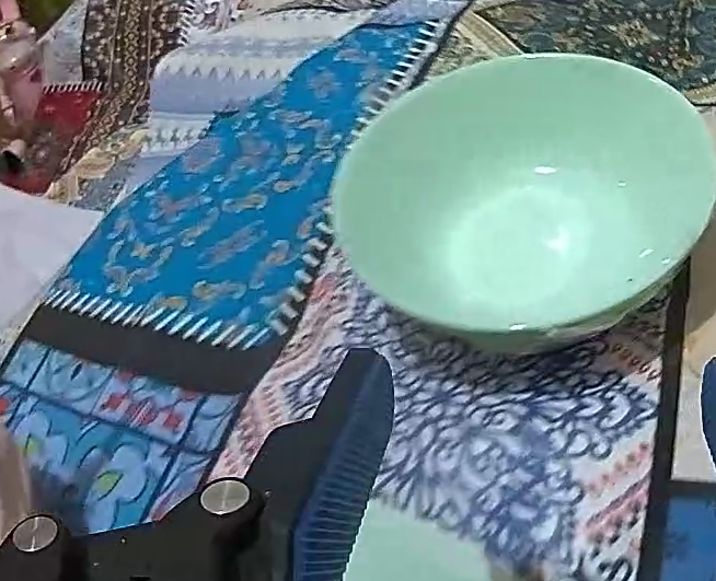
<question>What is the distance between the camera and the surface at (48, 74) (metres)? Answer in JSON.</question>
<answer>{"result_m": 0.942}</answer>
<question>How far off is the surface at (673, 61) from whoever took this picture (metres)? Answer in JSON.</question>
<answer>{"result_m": 0.359}</answer>
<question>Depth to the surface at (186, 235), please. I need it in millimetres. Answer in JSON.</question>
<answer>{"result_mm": 391}</answer>
